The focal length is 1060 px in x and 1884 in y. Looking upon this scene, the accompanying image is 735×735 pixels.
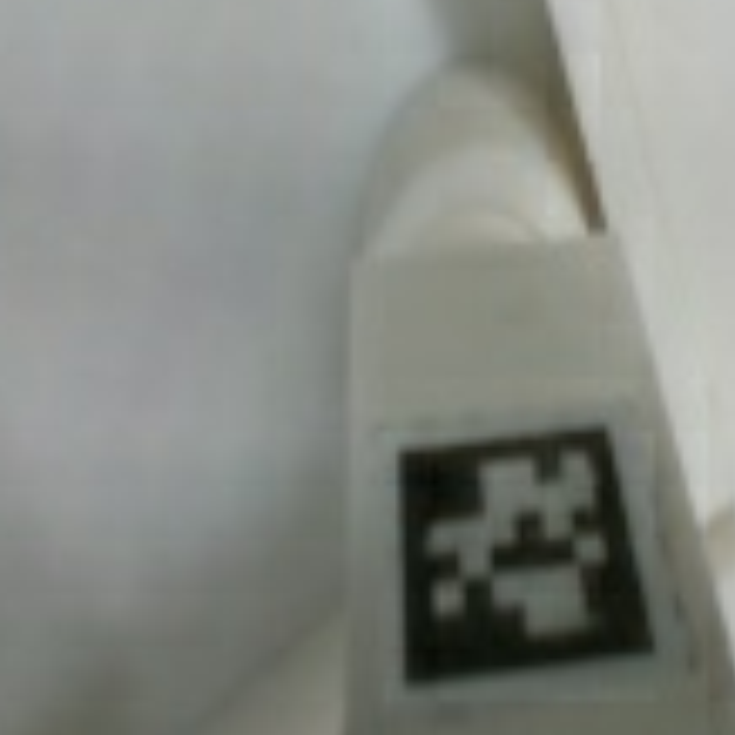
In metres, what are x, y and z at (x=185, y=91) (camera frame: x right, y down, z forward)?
(-0.026, -0.022, 0.158)

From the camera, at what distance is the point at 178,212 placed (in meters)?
0.162

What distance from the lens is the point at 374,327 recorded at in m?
0.103

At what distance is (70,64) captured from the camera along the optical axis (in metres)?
0.158

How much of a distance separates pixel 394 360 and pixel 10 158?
0.083 m

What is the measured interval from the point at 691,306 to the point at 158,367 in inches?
3.17

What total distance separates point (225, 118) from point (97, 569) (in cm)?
4.7

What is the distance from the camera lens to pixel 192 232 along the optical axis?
162 mm

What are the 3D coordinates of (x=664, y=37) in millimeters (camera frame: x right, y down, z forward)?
(36, -23, 126)

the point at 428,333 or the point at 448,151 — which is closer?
the point at 428,333

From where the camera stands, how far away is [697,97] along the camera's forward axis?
12.7 centimetres

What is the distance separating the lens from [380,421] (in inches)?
3.76

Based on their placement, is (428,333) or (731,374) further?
(731,374)

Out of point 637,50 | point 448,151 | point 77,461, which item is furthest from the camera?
point 77,461

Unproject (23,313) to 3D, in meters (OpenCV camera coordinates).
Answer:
(-0.050, -0.004, 0.166)

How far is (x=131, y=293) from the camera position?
165 mm

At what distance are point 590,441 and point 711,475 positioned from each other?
0.054 meters

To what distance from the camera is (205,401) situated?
0.550 ft

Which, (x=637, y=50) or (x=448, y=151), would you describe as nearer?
(x=637, y=50)

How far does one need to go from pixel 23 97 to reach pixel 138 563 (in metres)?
0.043

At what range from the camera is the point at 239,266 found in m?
0.163

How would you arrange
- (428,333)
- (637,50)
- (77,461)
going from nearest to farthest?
(428,333) → (637,50) → (77,461)
